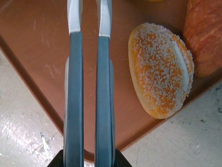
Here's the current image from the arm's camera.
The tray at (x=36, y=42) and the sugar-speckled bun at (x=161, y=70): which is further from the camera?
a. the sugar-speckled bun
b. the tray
b.
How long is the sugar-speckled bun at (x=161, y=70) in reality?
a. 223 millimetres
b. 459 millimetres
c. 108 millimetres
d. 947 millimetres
c.
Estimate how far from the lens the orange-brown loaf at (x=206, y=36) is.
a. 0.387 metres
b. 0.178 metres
b.
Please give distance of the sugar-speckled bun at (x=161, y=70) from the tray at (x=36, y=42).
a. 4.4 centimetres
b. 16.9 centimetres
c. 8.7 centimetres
b.
